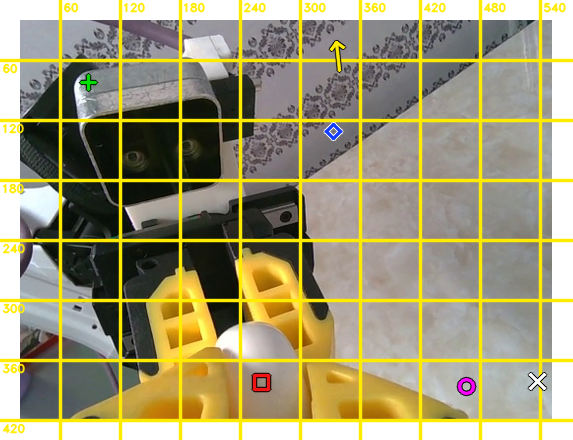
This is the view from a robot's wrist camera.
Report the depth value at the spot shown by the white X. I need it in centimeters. 34.9cm
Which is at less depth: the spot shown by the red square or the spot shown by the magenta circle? The spot shown by the red square
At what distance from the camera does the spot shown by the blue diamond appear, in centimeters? 75.3cm
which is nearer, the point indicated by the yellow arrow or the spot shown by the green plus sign The spot shown by the green plus sign
